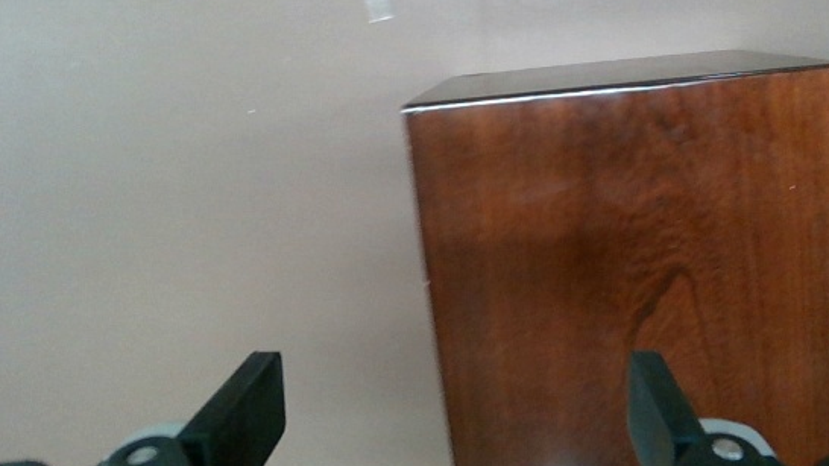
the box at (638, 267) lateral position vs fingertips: Right 100 mm
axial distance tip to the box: 194 mm
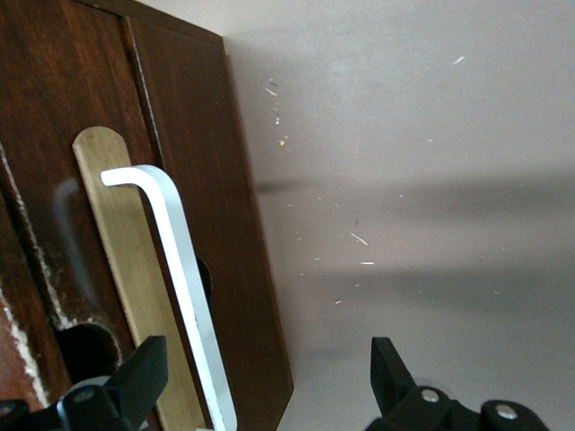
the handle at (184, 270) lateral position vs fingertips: Left 39 mm
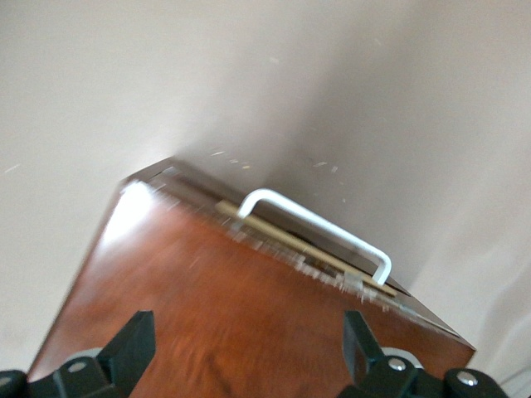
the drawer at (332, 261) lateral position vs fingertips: Right 71 mm
